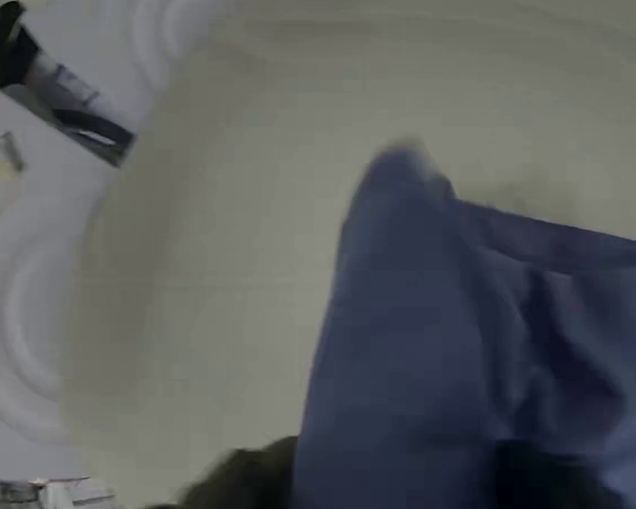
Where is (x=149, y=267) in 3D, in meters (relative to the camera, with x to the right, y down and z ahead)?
(-0.189, 0.008, 0.332)

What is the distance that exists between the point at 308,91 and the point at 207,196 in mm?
132

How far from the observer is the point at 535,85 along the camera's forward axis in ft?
0.582

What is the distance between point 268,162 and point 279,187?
3.0 cm

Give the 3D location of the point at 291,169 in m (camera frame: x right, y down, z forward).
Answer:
(-0.023, -0.067, 0.248)

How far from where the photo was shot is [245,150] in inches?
11.31

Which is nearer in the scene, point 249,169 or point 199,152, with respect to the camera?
point 249,169

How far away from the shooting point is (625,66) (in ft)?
0.459

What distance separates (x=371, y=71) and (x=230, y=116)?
160 mm

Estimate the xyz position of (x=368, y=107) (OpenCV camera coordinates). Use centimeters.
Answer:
(3.3, -11.5, 23.2)

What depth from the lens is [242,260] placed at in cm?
25.9

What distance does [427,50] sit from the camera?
0.758 ft

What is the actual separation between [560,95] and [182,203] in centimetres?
34.6

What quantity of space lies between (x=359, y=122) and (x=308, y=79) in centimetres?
10.1

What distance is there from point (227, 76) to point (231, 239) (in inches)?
10.56

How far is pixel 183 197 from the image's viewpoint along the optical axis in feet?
1.053

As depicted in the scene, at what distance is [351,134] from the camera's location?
23.0 cm

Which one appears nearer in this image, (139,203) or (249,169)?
(249,169)

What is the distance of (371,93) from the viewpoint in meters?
0.237

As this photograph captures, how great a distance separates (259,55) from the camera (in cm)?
37.8

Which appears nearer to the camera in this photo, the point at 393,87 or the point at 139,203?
the point at 393,87
